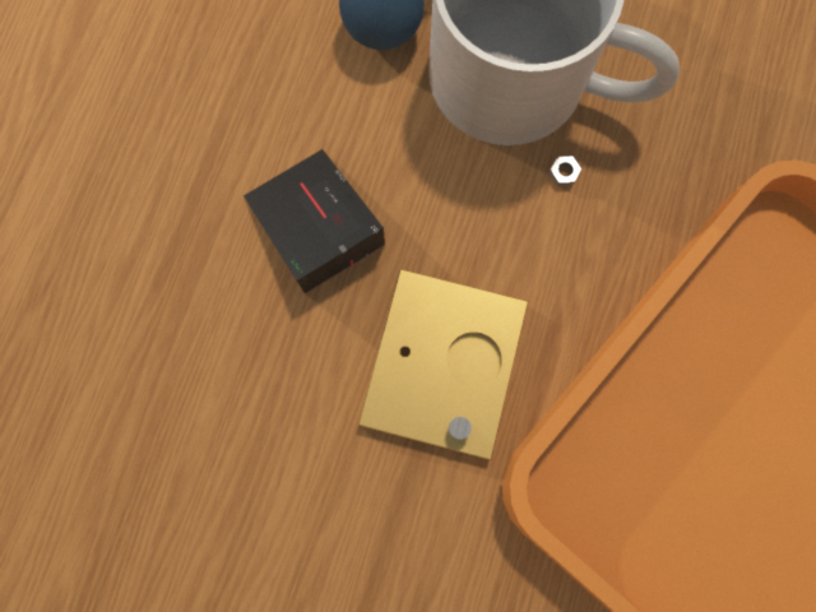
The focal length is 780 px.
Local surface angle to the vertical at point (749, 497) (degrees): 90°
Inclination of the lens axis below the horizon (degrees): 79°
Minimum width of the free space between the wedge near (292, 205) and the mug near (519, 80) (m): 0.063 m
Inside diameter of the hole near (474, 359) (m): 0.026 m
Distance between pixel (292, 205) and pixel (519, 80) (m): 0.125 m
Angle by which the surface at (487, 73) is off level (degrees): 90°
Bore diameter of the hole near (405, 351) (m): 0.005 m
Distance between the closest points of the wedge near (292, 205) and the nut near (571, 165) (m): 0.091 m
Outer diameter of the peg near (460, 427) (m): 0.010 m
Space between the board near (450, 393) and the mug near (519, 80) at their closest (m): 0.078 m
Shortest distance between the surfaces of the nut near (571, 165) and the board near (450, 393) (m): 0.064 m
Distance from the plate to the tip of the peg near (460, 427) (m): 0.010 m
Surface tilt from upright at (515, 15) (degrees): 90°
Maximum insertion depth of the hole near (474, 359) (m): 0.004 m
